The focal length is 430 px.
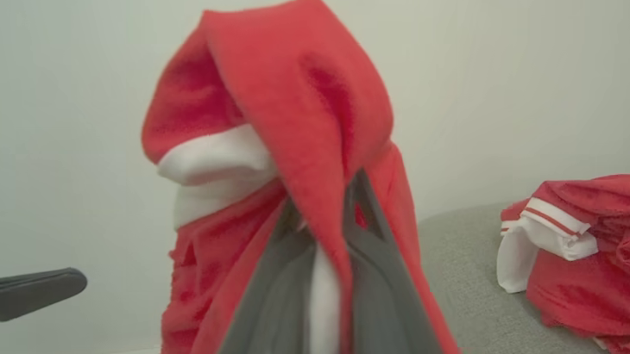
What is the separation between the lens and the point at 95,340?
73.0 centimetres

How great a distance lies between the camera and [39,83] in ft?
1.879

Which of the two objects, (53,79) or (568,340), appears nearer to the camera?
(568,340)

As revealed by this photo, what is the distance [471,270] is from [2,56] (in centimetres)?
62.2

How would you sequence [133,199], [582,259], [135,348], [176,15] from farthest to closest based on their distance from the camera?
[135,348]
[133,199]
[176,15]
[582,259]

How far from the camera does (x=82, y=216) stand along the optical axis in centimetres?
64.5

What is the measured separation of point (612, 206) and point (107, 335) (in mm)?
750

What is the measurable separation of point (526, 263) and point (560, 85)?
36.6 cm

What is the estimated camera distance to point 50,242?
25.91 inches

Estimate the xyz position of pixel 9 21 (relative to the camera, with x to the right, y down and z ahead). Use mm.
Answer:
(-381, -195, 543)

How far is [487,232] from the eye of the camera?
1.469 feet

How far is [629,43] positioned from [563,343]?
0.502m

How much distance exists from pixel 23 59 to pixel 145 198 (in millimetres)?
235

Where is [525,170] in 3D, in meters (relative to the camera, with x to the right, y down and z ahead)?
(0.335, -0.011, 0.651)

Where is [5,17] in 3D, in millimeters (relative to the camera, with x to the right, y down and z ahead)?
(-384, -199, 542)

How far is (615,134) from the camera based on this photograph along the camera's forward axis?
2.073 ft

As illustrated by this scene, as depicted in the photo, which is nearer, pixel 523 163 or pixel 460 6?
pixel 460 6

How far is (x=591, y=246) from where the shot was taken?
0.295m

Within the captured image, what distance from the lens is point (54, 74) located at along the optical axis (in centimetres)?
56.9

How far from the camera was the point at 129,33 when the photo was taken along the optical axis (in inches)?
21.83

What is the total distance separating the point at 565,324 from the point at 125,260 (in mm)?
607

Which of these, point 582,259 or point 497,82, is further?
point 497,82

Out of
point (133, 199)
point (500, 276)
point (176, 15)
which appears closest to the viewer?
point (500, 276)
